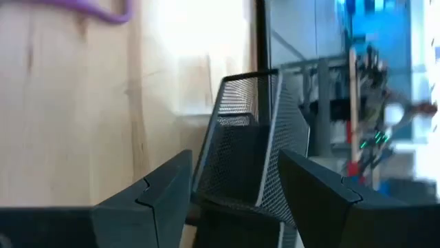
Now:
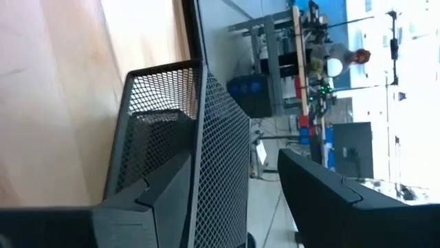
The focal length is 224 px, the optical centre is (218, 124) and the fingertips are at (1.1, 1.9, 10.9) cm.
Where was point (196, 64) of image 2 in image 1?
[274, 71]
